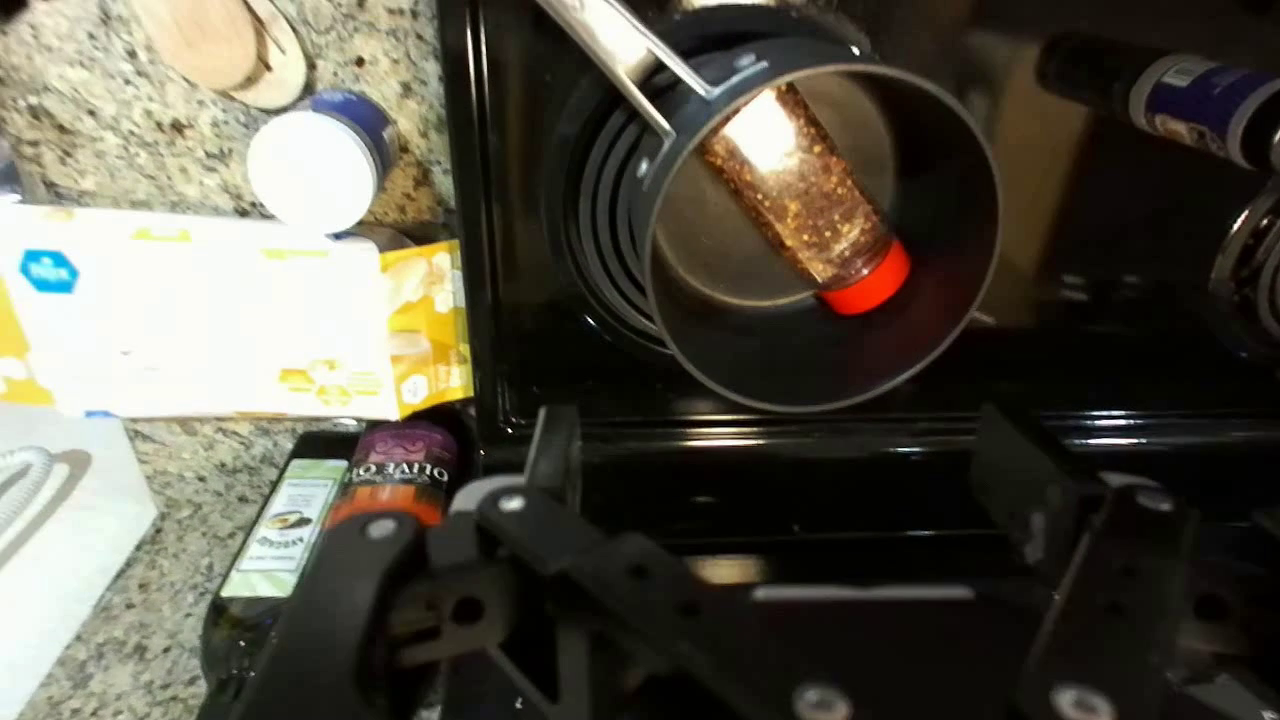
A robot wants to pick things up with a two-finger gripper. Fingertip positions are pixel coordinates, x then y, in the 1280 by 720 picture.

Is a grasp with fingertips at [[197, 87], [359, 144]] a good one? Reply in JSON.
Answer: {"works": false, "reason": "finger_hits_object"}

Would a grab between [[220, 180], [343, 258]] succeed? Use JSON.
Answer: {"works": false, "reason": "slips"}

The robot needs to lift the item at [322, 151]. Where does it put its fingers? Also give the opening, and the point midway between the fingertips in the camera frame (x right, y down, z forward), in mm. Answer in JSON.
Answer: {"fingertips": [[262, 101], [387, 213]], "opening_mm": 88, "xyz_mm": [-187, -120, 434]}

